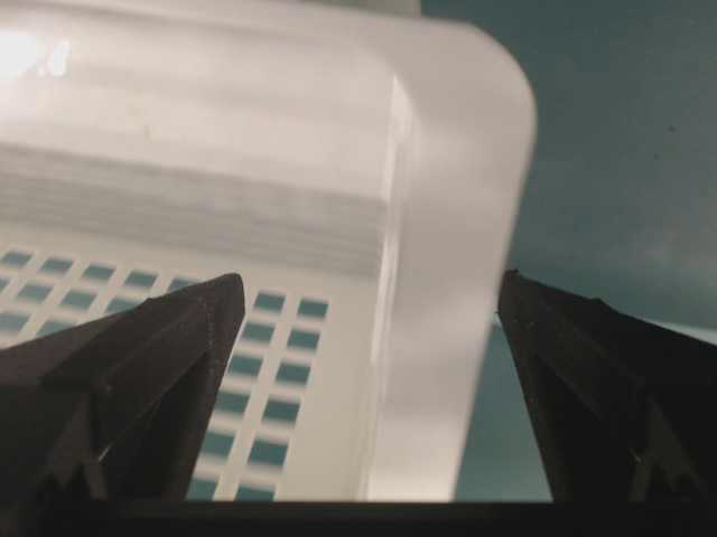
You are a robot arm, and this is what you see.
estimated depth of the spot at pixel (564, 423) (cm): 13
the spot at pixel (394, 465) or the spot at pixel (539, 234) in front: spot at pixel (394, 465)
depth of the spot at pixel (436, 309) (cm): 13
the spot at pixel (680, 69) farther than the spot at pixel (440, 210) by (cm): 10
depth of the spot at pixel (263, 299) (cm): 26
